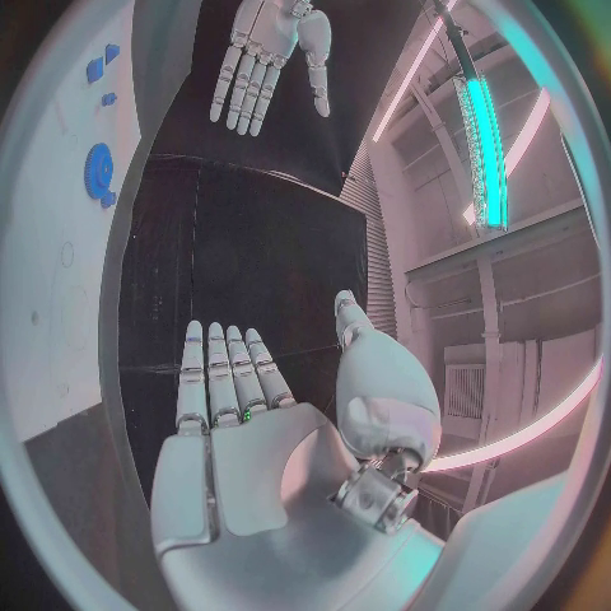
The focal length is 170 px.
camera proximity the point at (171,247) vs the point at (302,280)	the point at (171,247)
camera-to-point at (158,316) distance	0.58 m
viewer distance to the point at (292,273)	0.87 m
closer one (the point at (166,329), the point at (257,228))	the point at (166,329)
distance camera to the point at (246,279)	0.76 m
